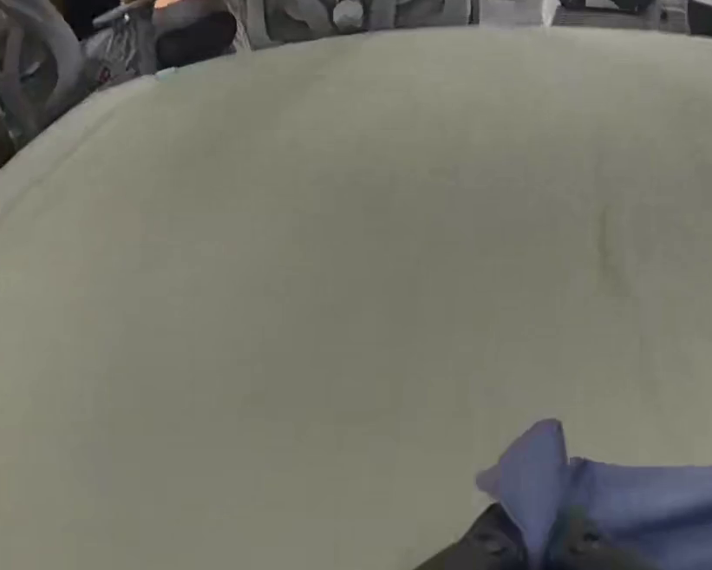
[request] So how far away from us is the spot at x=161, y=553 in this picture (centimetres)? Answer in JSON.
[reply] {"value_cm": 19.5}
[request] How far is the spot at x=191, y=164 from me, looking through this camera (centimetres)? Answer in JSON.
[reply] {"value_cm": 49.6}
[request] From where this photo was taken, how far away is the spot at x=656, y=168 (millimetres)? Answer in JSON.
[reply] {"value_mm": 317}
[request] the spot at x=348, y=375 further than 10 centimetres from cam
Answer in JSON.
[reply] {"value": true}
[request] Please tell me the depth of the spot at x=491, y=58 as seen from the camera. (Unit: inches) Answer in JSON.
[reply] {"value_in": 22.6}
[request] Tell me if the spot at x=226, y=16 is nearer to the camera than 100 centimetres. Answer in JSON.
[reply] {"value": false}
